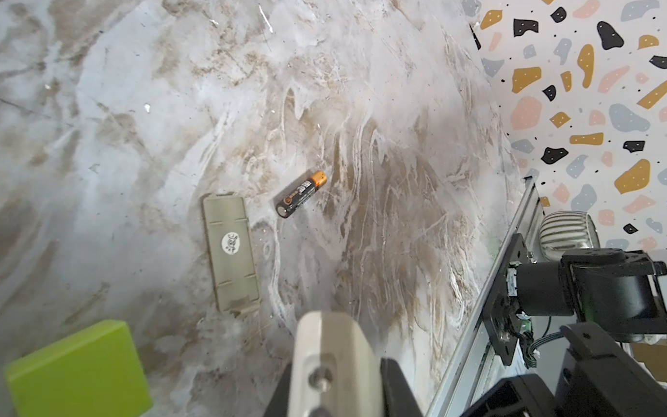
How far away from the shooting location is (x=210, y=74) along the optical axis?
18.6cm

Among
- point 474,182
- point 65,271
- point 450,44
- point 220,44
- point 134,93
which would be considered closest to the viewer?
point 65,271

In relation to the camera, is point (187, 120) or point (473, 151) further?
point (473, 151)

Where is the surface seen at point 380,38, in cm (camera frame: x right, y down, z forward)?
(4.9, -16.5, 33.2)

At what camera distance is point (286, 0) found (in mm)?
243

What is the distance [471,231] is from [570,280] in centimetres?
12.1

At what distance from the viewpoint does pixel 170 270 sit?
15.3 cm

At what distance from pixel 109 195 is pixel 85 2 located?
0.09m

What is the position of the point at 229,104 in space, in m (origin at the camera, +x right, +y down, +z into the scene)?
(-0.061, -0.057, 0.191)

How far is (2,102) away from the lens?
0.403 ft

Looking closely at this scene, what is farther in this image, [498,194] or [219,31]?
[498,194]

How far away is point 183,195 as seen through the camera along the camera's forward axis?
164 millimetres

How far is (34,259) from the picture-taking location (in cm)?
12.2

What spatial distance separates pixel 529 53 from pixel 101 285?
715 mm

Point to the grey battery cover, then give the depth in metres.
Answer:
(231,252), 0.174 metres

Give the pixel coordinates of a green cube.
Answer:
(78,386)

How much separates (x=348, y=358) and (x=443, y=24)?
51.9 centimetres

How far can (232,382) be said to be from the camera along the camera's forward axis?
16.5 cm

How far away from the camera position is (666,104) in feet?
1.71
